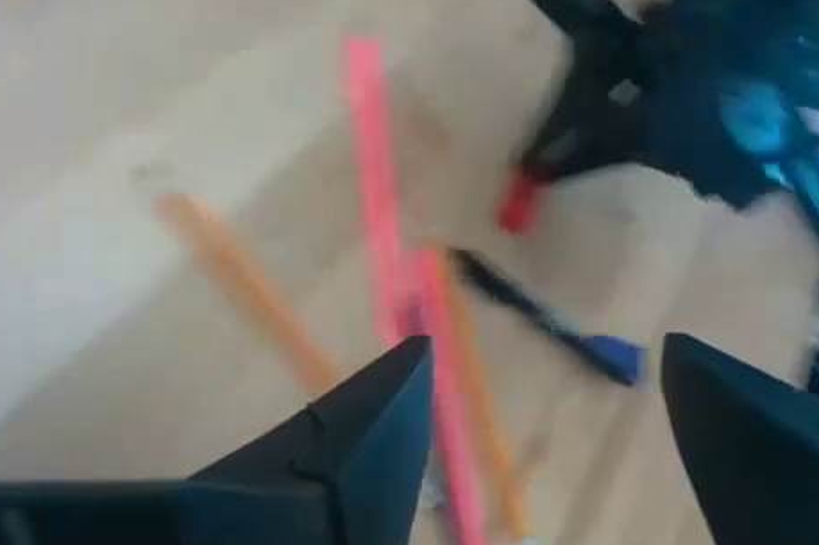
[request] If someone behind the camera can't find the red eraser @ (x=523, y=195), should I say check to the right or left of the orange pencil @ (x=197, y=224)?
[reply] right
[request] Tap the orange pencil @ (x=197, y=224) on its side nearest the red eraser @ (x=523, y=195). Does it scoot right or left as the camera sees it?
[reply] left
